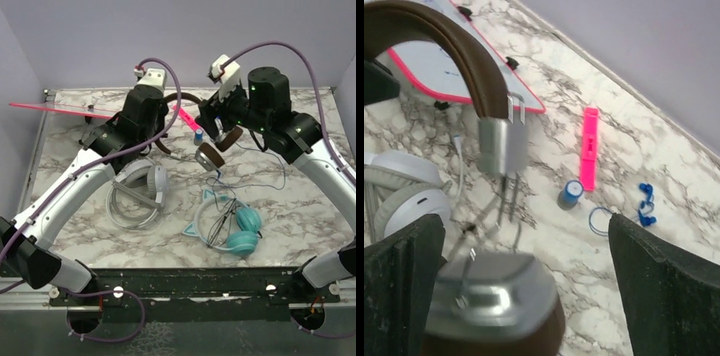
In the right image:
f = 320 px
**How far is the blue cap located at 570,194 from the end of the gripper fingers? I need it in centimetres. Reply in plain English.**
The separation between the fingertips and the blue cap located at 570,194 measures 33.4 centimeters.

